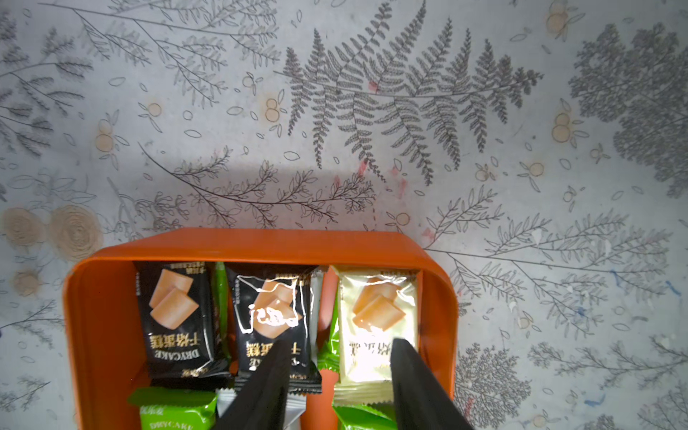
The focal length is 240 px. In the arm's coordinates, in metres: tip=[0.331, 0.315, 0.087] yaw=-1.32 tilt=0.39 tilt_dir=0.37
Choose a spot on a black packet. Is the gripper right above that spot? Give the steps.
Black packet: pixel (271, 288)
Where the gripper would land: (345, 309)
Error right in the image ≈ -0.042 m
Error up in the image ≈ 0.010 m
Image right, in the arm's axes = (cos(yaw), sin(yaw)) = (cos(-1.32), sin(-1.32)) = (0.248, -0.969)
Image up, in the arm's axes = (-sin(yaw), cos(yaw)) = (0.969, 0.248)
Move = error right × image right + error up × image up = -0.042 × (0.248, -0.969) + 0.010 × (0.969, 0.248) = (-0.001, 0.043) m
Target = tip + move = (0.331, 0.315) + (-0.001, 0.043) = (0.330, 0.358) m
Length of the move = √((-0.001)² + 0.043²) = 0.043 m
Lined up (within 0.02 m)? 0.043 ≥ 0.02, so no
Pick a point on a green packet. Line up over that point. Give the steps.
Green packet: pixel (168, 408)
Where the gripper would land: (345, 309)
Error right in the image ≈ -0.104 m
Error up in the image ≈ -0.059 m
Image right, in the arm's axes = (cos(yaw), sin(yaw)) = (cos(-1.32), sin(-1.32)) = (0.248, -0.969)
Image up, in the arm's axes = (-sin(yaw), cos(yaw)) = (0.969, 0.248)
Move = error right × image right + error up × image up = -0.104 × (0.248, -0.969) + (-0.059) × (0.969, 0.248) = (-0.083, 0.086) m
Target = tip + move = (0.331, 0.315) + (-0.083, 0.086) = (0.248, 0.401) m
Length of the move = √((-0.083)² + 0.086²) = 0.120 m
Lined up to begin with (within 0.02 m)? 0.120 ≥ 0.02, so no
